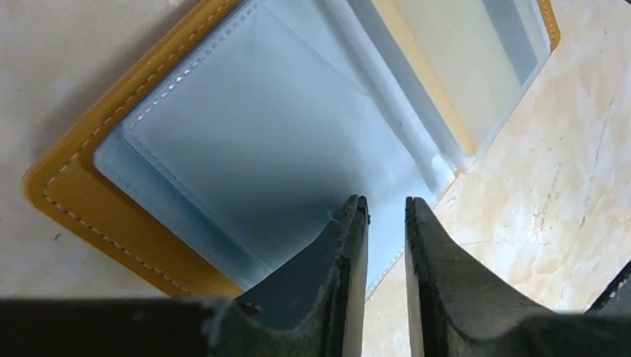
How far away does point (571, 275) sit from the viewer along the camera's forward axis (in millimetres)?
265

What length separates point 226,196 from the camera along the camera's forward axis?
130 millimetres

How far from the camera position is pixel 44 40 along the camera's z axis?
10.6 centimetres

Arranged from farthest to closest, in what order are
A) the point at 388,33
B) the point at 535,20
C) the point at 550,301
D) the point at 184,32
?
1. the point at 550,301
2. the point at 535,20
3. the point at 388,33
4. the point at 184,32

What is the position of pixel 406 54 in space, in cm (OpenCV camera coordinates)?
(2.6, -3.6, 14.9)

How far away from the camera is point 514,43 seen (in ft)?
0.576

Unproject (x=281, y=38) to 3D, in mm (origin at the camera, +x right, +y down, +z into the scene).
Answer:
(-8, -34, 128)

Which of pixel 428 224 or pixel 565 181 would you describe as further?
pixel 565 181

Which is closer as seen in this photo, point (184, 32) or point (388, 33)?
point (184, 32)

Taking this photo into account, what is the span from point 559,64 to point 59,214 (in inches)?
7.43

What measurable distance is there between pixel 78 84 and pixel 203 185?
1.30 inches

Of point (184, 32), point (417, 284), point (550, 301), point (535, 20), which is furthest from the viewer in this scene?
point (550, 301)

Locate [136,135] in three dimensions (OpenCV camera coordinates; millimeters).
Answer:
(-37, -9, 115)

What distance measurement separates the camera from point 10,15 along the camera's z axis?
10.2cm

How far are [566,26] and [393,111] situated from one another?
0.348 feet

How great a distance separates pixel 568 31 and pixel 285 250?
151 mm

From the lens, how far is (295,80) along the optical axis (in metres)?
0.133

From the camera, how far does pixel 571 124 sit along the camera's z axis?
0.226m

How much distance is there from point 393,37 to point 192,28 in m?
0.055

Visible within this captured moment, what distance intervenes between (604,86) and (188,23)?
0.204 meters

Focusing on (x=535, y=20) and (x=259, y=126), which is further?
(x=535, y=20)

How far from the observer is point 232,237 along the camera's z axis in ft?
0.441

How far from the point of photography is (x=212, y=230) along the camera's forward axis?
0.428ft
